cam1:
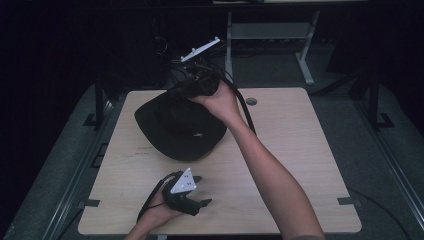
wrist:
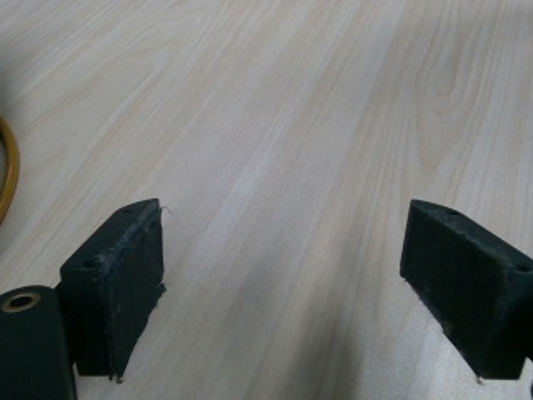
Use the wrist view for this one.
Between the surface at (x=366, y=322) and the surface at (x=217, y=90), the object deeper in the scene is the surface at (x=217, y=90).
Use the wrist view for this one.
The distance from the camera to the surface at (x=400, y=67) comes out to 8 inches.
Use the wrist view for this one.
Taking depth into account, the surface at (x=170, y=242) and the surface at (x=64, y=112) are 4 inches apart.
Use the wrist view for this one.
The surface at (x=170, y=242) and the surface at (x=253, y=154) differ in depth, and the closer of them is the surface at (x=170, y=242).
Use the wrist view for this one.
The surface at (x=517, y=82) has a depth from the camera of 8 inches.
